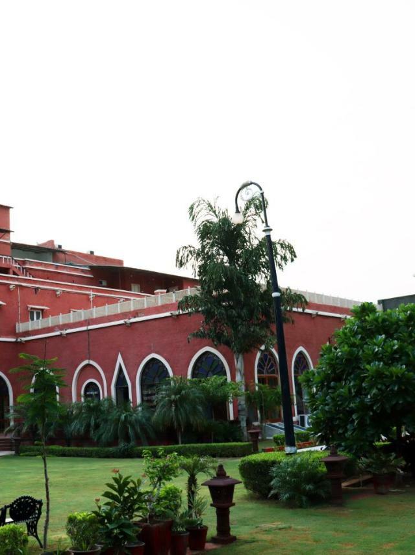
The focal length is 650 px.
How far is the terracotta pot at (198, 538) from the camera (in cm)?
727.3
